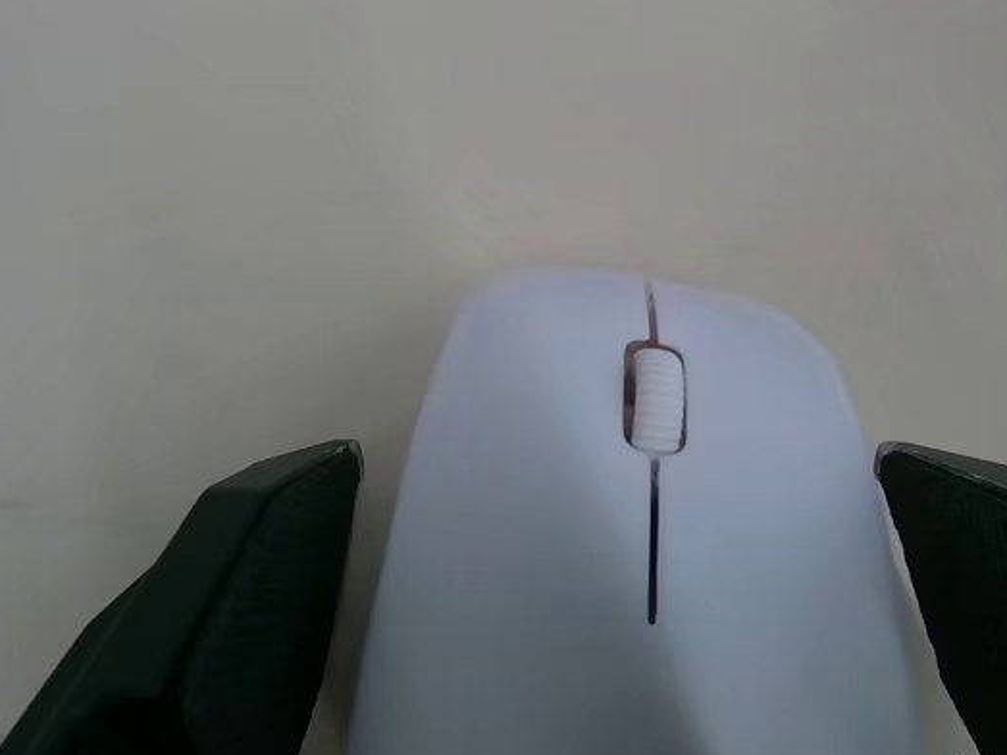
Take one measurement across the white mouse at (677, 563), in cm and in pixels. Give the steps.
True span ~ 5.9 cm
Opposite edges: (386, 563), (892, 563)
Apparent span = 892 - 386 = 506 px
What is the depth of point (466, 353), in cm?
9.7
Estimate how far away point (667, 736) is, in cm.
7.1
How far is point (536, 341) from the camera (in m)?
0.10
